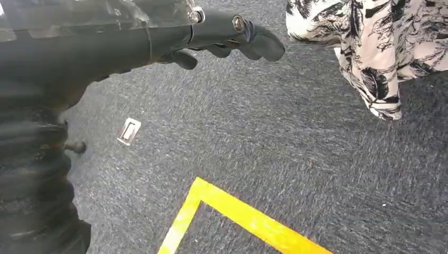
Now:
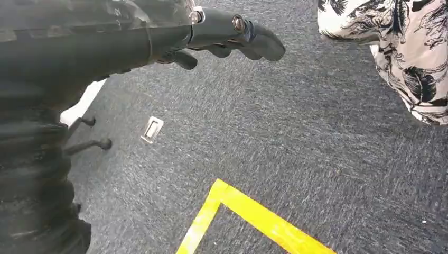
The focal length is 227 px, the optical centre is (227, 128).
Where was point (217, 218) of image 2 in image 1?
[197, 216]
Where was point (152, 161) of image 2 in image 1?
[130, 163]
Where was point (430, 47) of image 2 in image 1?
[382, 50]
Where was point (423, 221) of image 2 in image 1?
[384, 204]
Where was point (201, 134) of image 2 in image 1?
[179, 134]
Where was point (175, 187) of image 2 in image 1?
[155, 188]
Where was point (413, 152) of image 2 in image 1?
[374, 144]
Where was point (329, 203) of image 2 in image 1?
[303, 195]
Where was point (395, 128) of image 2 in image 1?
[359, 123]
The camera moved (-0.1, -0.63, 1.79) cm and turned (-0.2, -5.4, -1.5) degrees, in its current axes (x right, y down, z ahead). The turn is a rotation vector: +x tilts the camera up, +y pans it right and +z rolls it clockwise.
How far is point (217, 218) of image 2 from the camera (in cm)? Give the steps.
Same point in image 1: (197, 216)
Lens distortion: small
With the camera's turn undone = (197, 216) rotated by (0.2, 5.4, 1.5) degrees = (216, 214)
Parallax in y = 214 - 218 = -4 px, too small to triangulate
Depth ~ 68.7 cm
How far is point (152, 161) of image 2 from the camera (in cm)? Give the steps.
Same point in image 1: (130, 163)
Lens distortion: small
With the camera's turn undone = (130, 163) rotated by (0.2, 5.4, 1.5) degrees = (154, 159)
Parallax in x = 154 - 152 = 2 px, too small to triangulate
Depth ~ 98.2 cm
